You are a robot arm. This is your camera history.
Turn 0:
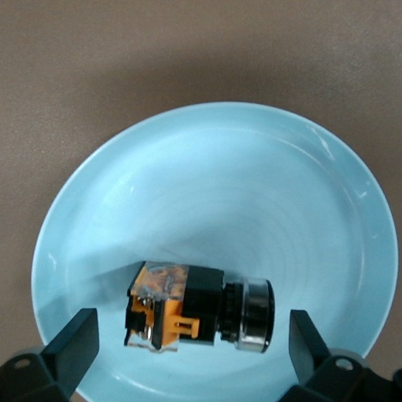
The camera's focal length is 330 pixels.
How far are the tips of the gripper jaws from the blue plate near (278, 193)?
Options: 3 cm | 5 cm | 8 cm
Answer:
8 cm
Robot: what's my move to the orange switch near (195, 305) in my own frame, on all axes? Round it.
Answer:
Right 0 cm, up 2 cm, back 2 cm.
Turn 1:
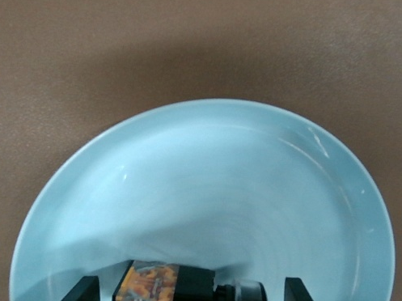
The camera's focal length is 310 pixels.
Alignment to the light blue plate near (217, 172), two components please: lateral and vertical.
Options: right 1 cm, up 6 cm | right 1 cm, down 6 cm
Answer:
right 1 cm, up 6 cm
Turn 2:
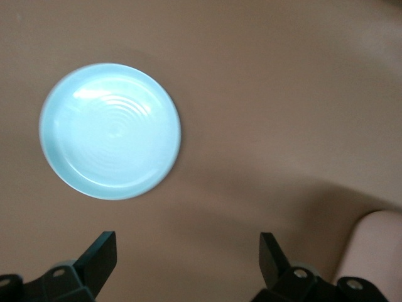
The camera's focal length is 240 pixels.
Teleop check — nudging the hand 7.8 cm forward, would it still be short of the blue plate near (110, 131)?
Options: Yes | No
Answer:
Yes
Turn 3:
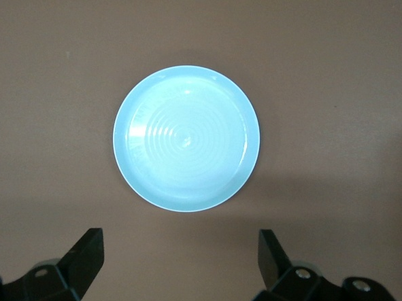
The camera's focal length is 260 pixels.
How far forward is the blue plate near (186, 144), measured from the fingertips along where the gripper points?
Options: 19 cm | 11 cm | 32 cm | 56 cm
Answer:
19 cm
